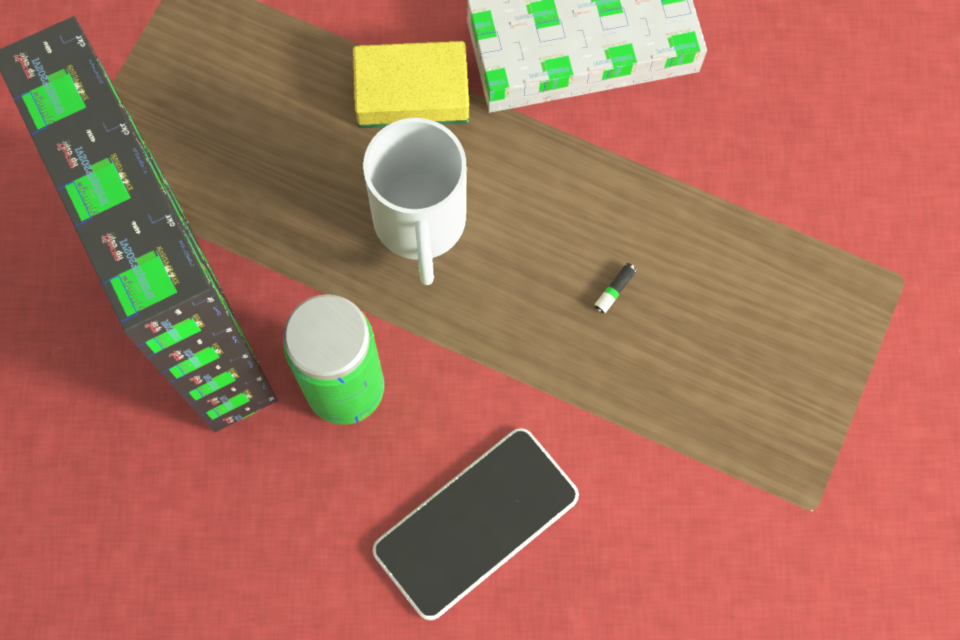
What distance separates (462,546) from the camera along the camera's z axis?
979 mm

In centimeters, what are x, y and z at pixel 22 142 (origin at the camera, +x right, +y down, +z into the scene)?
(-37.0, -14.3, 107.2)

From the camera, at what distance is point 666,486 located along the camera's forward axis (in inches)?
39.45

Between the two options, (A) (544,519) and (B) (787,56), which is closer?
(A) (544,519)

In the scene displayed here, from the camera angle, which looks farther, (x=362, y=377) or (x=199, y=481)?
(x=199, y=481)

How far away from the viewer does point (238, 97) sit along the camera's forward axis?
42.75 inches

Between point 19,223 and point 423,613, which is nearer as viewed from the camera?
point 423,613

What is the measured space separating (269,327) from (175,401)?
0.298 ft

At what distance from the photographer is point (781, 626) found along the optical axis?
0.974 metres

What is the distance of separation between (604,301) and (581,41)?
0.692 ft

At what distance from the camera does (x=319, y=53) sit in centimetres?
109.8

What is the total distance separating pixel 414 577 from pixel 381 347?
17.9 cm

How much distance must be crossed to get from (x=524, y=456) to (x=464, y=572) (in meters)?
0.097

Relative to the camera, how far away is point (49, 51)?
30.76 inches

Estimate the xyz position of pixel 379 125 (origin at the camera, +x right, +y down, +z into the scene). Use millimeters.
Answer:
(-81, -158, 1076)

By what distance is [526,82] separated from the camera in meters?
1.051

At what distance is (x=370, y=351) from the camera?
2.918 ft
